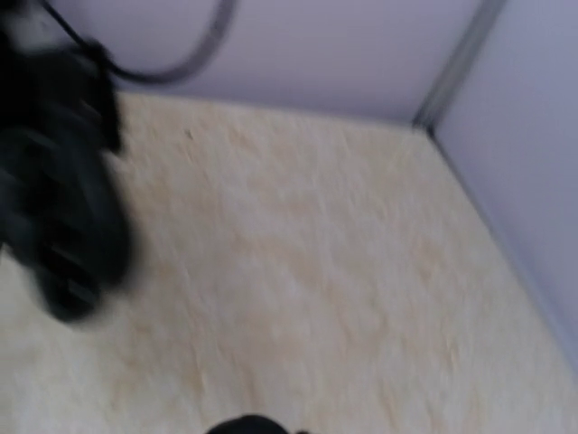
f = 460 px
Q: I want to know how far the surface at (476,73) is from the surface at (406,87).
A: About 5.4 inches.
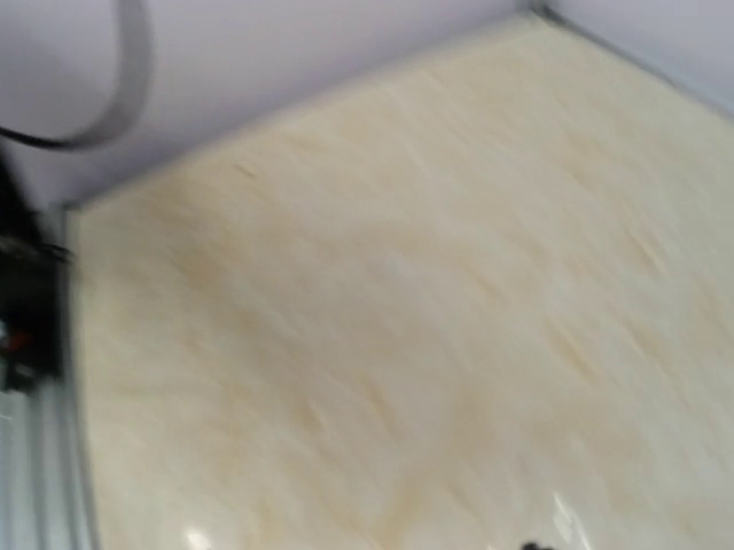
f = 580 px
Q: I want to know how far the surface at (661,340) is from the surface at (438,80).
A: About 18.1 inches.
